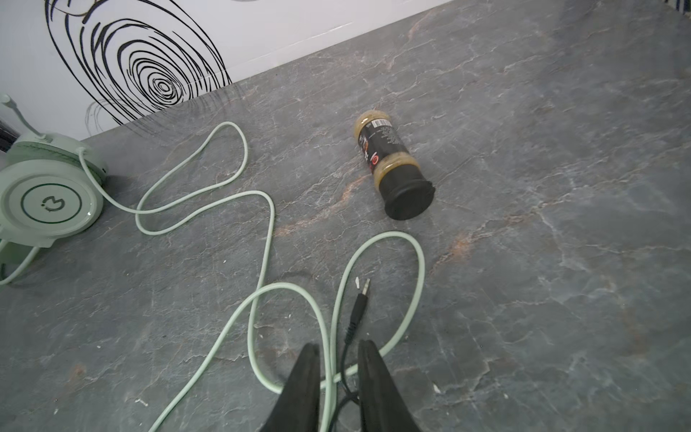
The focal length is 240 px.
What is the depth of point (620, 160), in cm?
18.2
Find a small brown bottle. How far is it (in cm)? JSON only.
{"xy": [406, 191], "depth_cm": 18.3}
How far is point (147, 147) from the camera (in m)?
0.429
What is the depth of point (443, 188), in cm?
21.5
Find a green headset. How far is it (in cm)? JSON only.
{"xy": [51, 201], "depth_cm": 31.4}
